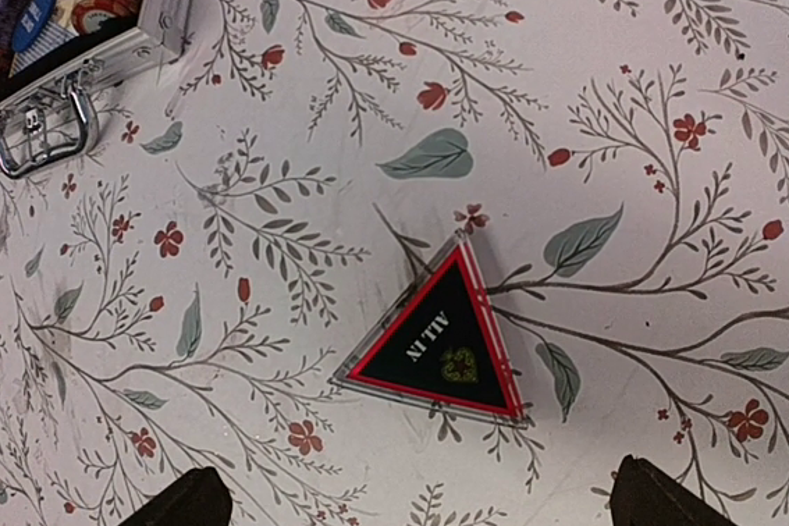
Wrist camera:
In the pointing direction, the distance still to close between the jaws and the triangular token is 0.066 metres.
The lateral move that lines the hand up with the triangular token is 0.007 metres right.
